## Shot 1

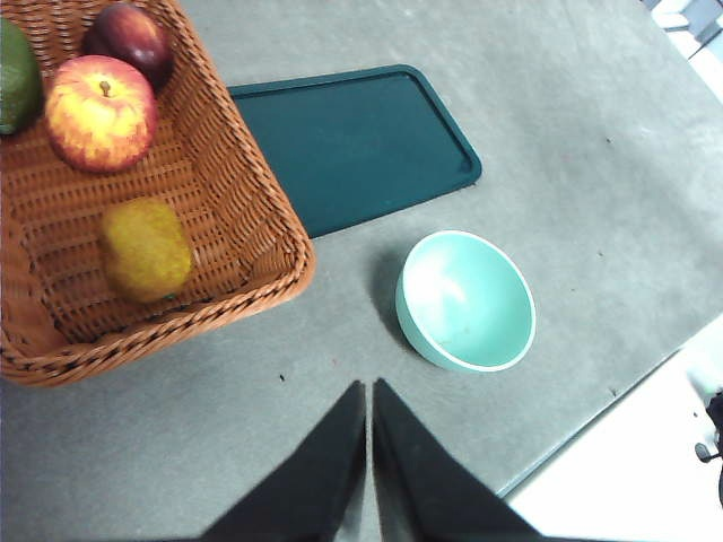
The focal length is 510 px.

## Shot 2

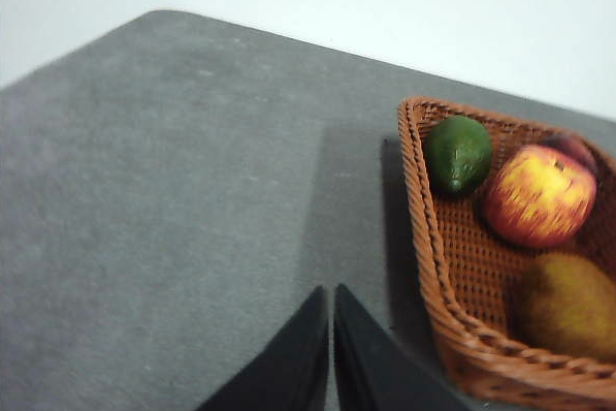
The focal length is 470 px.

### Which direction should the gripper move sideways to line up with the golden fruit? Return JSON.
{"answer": "right"}

